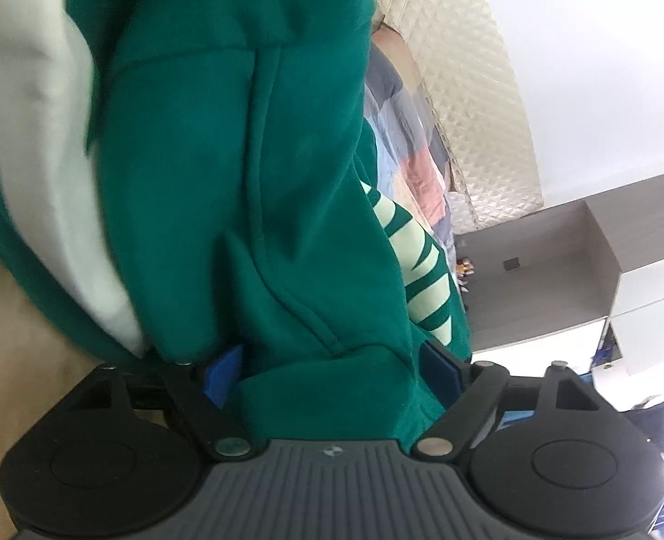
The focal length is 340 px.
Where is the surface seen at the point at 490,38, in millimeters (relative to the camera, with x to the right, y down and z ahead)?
(551, -807, 904)

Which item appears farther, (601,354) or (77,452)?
(601,354)

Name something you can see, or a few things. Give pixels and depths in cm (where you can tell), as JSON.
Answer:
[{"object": "grey cabinet", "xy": [541, 261], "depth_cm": 168.0}, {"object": "green hoodie", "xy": [243, 161]}]

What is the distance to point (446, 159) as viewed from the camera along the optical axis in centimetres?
121.8

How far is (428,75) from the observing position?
1026 millimetres

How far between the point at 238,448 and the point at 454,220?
1571 millimetres

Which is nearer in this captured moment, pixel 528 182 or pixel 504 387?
pixel 504 387

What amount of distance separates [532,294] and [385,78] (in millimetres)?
1399

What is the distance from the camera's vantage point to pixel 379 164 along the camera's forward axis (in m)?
0.767

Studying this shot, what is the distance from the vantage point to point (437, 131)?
45.08 inches

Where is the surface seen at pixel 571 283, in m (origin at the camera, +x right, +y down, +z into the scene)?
(1.262, 0.074, 1.497)

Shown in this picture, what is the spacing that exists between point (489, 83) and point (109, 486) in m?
1.362

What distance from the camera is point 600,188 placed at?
4.335ft

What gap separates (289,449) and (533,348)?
1827mm

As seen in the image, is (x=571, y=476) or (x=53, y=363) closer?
(x=571, y=476)

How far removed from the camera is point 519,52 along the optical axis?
965 mm

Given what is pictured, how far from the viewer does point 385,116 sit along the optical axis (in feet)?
2.645

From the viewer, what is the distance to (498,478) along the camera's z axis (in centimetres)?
4.8
